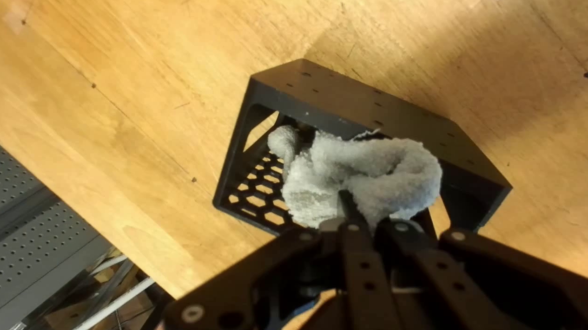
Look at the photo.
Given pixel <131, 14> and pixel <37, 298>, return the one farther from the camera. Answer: pixel <37, 298>
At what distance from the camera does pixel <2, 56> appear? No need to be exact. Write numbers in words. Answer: thirty-five centimetres
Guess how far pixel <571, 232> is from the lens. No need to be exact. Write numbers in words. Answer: twenty-nine centimetres
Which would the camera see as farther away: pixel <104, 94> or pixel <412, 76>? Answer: pixel <104, 94>
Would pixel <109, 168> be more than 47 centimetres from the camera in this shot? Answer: no
